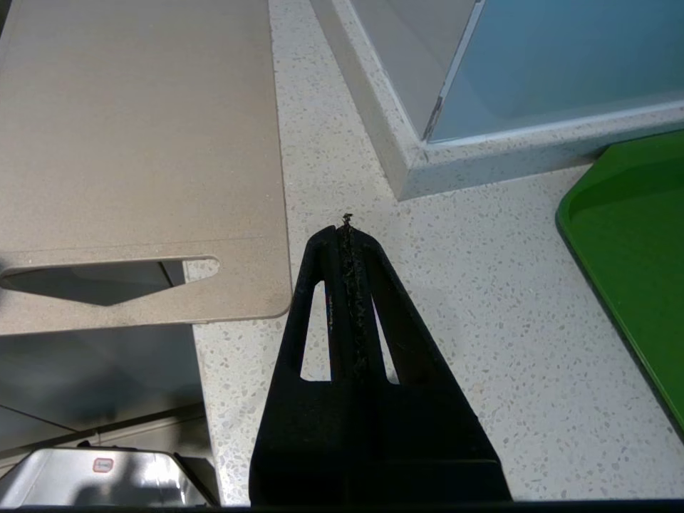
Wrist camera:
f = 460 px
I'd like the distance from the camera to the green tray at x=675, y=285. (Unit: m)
Approximately 0.365 meters.
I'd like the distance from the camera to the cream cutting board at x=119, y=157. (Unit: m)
Approximately 0.358 meters.
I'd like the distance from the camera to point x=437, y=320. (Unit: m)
Approximately 0.328 meters.
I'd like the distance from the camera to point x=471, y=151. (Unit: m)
Approximately 0.351 meters.
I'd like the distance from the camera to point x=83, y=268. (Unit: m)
Approximately 0.313 meters.
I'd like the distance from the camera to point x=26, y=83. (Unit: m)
Approximately 0.383 meters.
